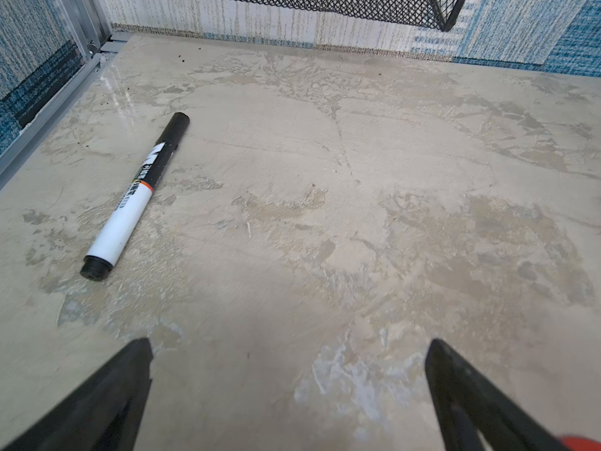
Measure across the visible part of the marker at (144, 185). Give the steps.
Physical size ≈ 14.4 cm
Edge pixels: (88, 279), (187, 116)
Size in the image = √((187 - 88)² + (279 - 116)²) = 191 px
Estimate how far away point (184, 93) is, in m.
0.294
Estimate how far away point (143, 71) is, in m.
0.314
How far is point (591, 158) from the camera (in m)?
0.274
